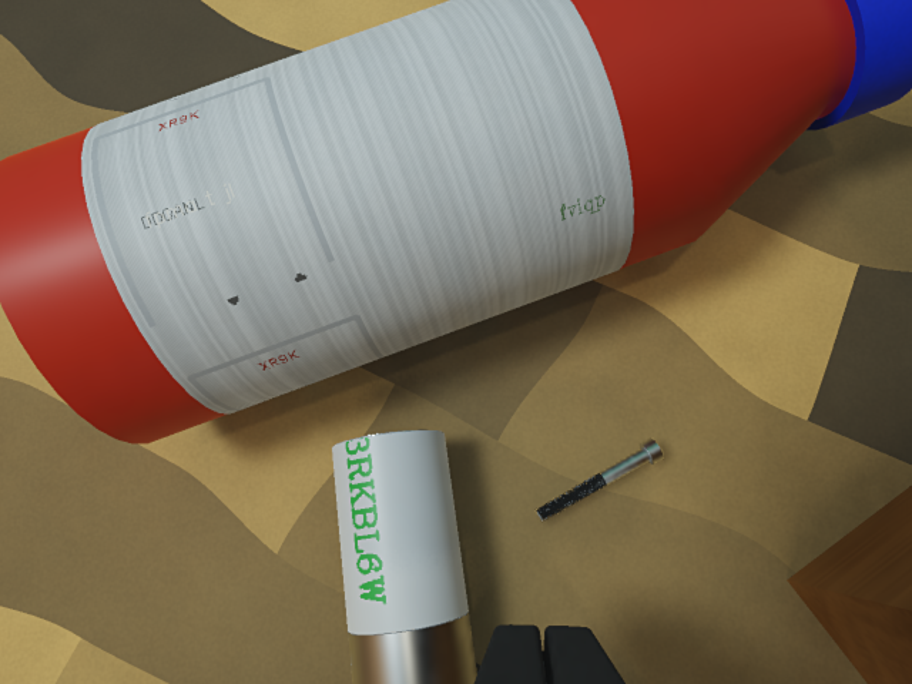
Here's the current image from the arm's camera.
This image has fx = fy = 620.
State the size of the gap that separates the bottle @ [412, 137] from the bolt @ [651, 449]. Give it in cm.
3.3

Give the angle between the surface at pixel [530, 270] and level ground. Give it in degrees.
72

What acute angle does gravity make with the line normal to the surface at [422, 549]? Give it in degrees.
29

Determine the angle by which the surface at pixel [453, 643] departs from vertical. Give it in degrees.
40

